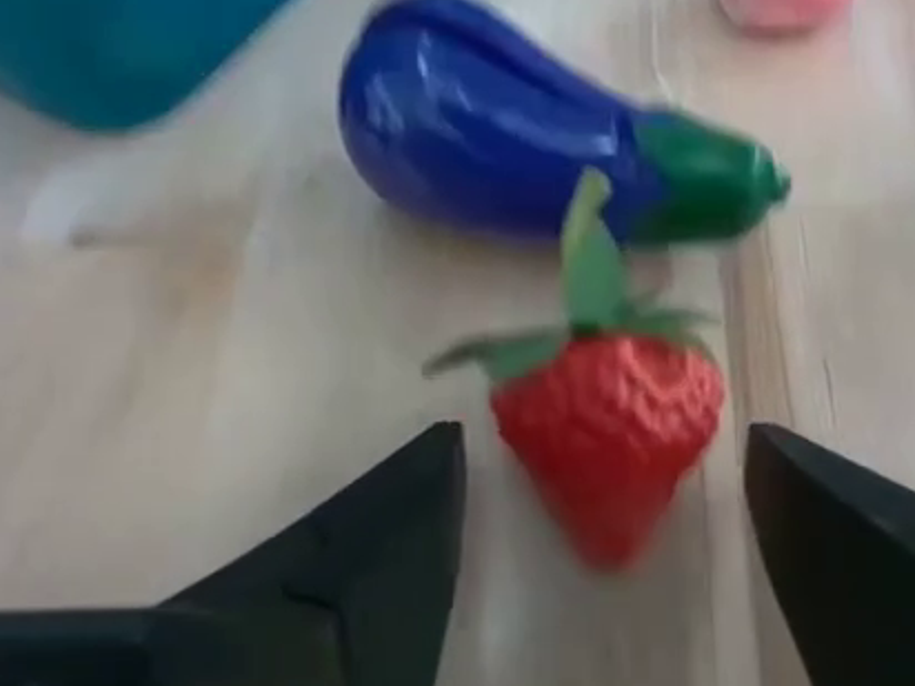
- How far apart sideways are the gripper tips and the purple eggplant located at (494, 138), and in what direction?
- Left by 0.8 inches
- What left/right and up/down correction puts the red strawberry located at (607, 427) dead ahead of the jaws?
- Left by 0.1 inches / up by 0.4 inches
- up or down in the picture so the gripper points at the purple eggplant located at (494, 138)
- Up
- If we only count the gripper's forward direction, how far is the purple eggplant located at (494, 138) from the fingertips?
- 0.8 inches
